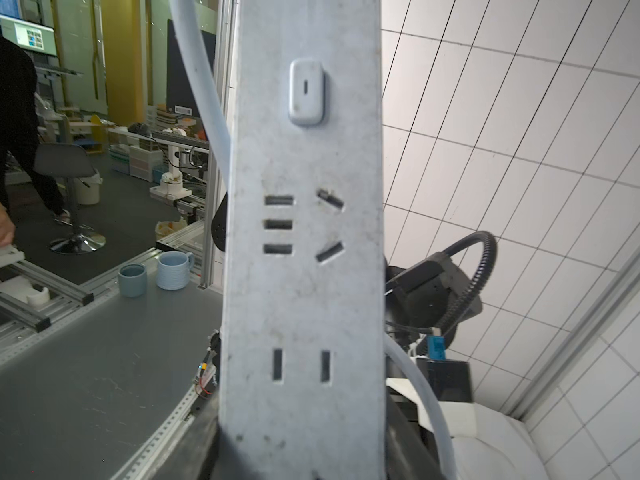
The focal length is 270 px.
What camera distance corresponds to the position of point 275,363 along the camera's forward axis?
0.072m

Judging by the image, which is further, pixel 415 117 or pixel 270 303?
pixel 415 117

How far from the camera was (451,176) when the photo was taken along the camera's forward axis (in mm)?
654

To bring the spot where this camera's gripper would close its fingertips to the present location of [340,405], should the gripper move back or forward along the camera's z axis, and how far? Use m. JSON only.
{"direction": "back", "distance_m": 0.023}

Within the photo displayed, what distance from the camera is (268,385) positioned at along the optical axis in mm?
72

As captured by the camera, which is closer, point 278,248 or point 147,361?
point 278,248

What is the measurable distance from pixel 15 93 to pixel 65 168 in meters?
0.529

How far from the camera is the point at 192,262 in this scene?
908 mm

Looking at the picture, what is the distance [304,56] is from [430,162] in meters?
0.642

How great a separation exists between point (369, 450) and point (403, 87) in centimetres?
67.6

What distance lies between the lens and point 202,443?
0.068 m

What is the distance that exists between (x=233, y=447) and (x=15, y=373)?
77.3 cm

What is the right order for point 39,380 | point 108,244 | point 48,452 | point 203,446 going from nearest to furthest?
point 203,446 < point 48,452 < point 39,380 < point 108,244

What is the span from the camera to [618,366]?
0.622 m

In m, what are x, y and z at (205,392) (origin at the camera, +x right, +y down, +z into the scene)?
(-0.260, 0.318, 0.587)

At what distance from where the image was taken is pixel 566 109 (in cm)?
56.8

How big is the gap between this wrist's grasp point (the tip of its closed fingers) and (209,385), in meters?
0.620

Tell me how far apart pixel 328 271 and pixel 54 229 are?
9.377 ft

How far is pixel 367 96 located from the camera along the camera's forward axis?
0.080 meters

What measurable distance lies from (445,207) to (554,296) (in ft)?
1.100

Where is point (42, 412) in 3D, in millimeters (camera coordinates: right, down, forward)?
(-522, 302, 468)

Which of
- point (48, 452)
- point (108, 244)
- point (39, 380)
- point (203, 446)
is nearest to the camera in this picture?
point (203, 446)

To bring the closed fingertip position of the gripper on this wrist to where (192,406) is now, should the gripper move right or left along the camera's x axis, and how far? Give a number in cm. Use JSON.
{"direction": "left", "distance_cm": 26.7}

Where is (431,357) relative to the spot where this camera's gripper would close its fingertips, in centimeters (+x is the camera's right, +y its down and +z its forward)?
(8.8, 3.2, 11.2)

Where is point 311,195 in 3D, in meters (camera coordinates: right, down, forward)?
(-0.003, -0.012, 0.076)

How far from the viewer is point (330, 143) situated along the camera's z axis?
78 millimetres
